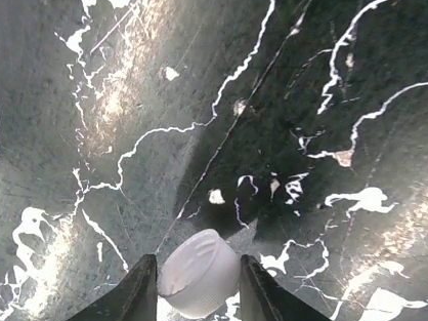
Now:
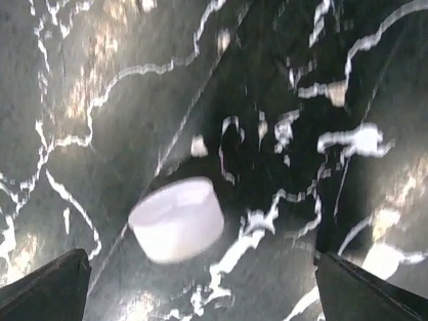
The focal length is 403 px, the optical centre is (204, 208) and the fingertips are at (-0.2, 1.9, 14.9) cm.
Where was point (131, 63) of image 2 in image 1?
[156, 122]
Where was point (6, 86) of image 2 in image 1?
[48, 138]
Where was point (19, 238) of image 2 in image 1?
[59, 263]
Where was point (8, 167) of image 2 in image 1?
[49, 204]
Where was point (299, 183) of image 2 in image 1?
[308, 231]
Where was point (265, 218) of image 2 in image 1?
[277, 260]
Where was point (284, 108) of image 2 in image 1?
[294, 166]
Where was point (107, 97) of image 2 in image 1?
[135, 151]
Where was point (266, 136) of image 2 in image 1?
[278, 190]
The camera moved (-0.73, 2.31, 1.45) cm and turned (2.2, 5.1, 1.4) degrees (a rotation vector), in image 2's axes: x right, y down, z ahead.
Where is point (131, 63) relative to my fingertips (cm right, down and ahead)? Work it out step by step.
Match in image 1: (156, 122)
Lens distortion: small
Corrected for the turn = (156, 122) rotated by (-2.2, -5.1, -1.4) degrees = (118, 139)
Parallax in y = 139 − 63 = 76 px
Pixels from centre = 139 − 208 = -69 px
Depth = (focal length × move down − pixels from centre × move ahead) ÷ parallax = (403 × 2.31 − (-69) × 1.45) ÷ 76 = (930.93 − (-100.05)) ÷ 76 = 1030.98 ÷ 76 = 13.6 cm
Right of the camera = (x − centre x) × depth ÷ focal length = (131 − 204) × 13.6 ÷ 403 = -2.5 cm
Down from the camera = (y − centre y) × depth ÷ focal length = (63 − 208) × 13.6 ÷ 403 = -4.9 cm
Offset = (right, down, depth) − fingertips = (-2.5, -4.9, 13.6) − (-0.2, 1.9, 14.9) = (-2.3, -6.8, -1.3) cm
Between the fingers? no
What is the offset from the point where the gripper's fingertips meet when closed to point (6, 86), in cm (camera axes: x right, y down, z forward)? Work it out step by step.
Match in image 1: (48, 138)
Lens distortion: small
Corrected for the turn = (48, 138) rotated by (-2.2, -5.1, -1.4) degrees = (5, 156)
Parallax in y = 156 − 86 = 70 px
Pixels from centre = 156 − 208 = -52 px
Depth = (focal length × move down − pixels from centre × move ahead) ÷ parallax = (403 × 2.31 − (-52) × 1.45) ÷ 70 = (930.93 − (-75.4)) ÷ 70 = 1006.33 ÷ 70 = 14.4 cm
Right of the camera = (x − centre x) × depth ÷ focal length = (6 − 204) × 14.4 ÷ 403 = -7.1 cm
Down from the camera = (y − centre y) × depth ÷ focal length = (86 − 208) × 14.4 ÷ 403 = -4.4 cm
Offset = (right, down, depth) − fingertips = (-7.1, -4.4, 14.4) − (-0.2, 1.9, 14.9) = (-6.9, -6.3, -0.5) cm
Between the fingers? no
